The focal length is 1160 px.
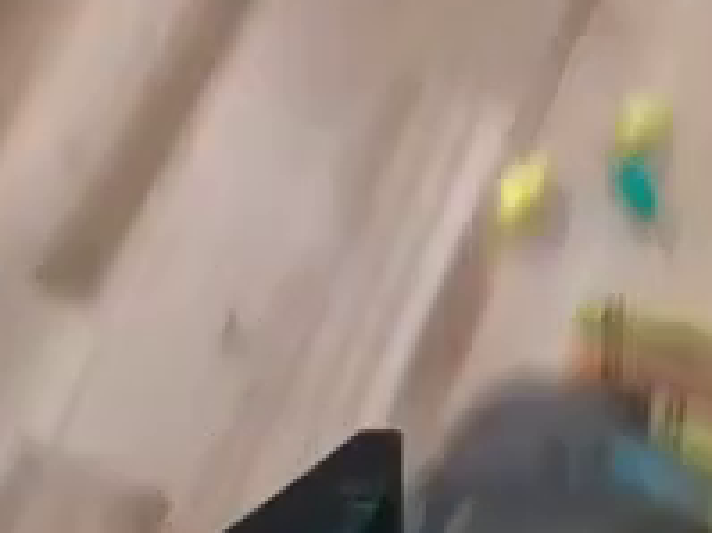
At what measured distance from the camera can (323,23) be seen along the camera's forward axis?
1.229 ft

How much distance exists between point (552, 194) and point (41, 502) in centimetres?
17.8

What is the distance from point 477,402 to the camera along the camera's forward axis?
0.35 meters

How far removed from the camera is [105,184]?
350mm

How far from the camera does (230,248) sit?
1.149 ft

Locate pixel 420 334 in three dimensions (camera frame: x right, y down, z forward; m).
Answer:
(0.021, 0.021, 0.353)

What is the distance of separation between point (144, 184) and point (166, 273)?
2.8 cm

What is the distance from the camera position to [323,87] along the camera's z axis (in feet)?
1.21

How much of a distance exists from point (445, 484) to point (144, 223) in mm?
116

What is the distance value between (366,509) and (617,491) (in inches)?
10.95

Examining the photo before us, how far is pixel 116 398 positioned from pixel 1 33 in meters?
0.11

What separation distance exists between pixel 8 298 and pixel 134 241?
37mm

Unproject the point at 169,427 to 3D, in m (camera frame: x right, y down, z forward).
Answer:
(-0.051, 0.045, 0.334)

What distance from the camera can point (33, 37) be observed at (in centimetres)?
35.7

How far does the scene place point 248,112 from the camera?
1.189 ft

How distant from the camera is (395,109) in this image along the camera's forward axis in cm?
37.1

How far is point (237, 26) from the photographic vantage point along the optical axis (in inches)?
14.54

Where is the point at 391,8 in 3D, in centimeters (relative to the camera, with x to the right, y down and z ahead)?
(1.3, -8.4, 38.0)
